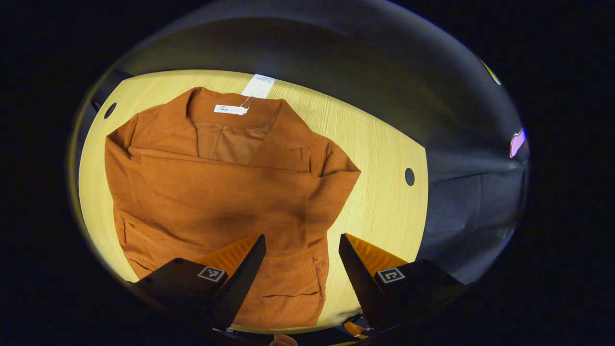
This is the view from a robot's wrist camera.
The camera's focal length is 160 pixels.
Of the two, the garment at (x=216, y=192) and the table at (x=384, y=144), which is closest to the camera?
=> The garment
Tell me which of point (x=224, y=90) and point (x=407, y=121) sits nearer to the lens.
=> Point (x=224, y=90)
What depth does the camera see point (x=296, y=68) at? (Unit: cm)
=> 18.7cm
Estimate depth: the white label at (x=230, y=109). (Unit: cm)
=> 19.7cm
